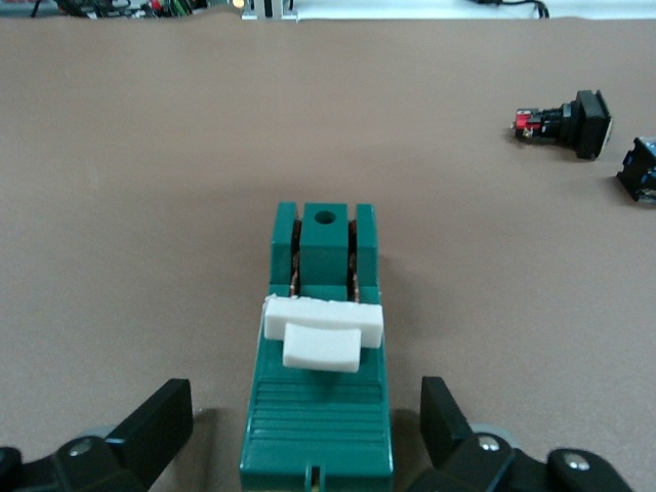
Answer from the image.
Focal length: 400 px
In the end effector frame, what up/down move lines me up with the white lever seen at (323,332)? I need it in mm. Just the number. Count down as positive.
-41
Tell me the sideways offset of the white lever seen at (323,332) relative to the end effector. I need it in mm. Just the number. Positive means right.
8
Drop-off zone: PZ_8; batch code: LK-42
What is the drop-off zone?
The drop-off zone is PZ_8.
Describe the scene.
A green device with a white T-shaped piece on top stands between two black gripper fingers on a plain brownish surface. Two small black components lie at the right, one with a red part. Some wires and a pale strip are visible along the top edge.
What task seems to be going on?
Gripping or operating a switch-like device
Check whether the switch seen at (322,405) sits less than 35mm away from the jaw tips. (Y/N)
N.
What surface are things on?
A plain brownish-grey tabletop
